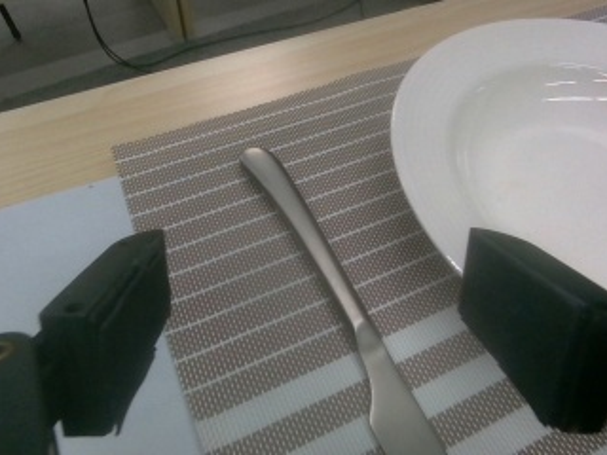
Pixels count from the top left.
Checking: how far is the placemat @ (234,313) from my camera right now in cm? A rough figure will do. Tell me briefly.

About 17 cm from the camera.

Please compute the straight-line distance between the plate @ (537,143) and the knife @ (336,281). Use cm. A rough figure will do. Tell me briefly.

Approximately 14 cm.

Pixel (152,93) or the knife @ (336,281), which one's closer? Tell me briefly.

The knife @ (336,281) sits closer.

